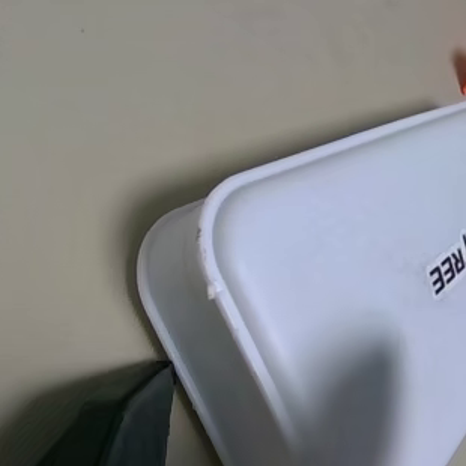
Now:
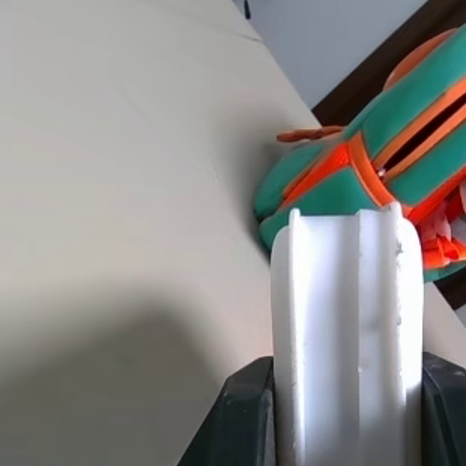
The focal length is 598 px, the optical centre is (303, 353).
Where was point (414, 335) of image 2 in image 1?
moved
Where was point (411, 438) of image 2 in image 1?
moved
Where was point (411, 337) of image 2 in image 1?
moved
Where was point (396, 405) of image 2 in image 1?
moved
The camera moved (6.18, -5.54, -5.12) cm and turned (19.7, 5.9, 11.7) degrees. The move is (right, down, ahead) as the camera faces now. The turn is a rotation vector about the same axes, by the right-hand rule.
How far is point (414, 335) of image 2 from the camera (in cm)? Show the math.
In image 1: it moved, so can't triangulate
Depth by eye ≈ 10.8 cm
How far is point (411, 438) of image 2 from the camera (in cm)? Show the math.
In image 1: it moved, so can't triangulate
Depth by eye ≈ 10.9 cm
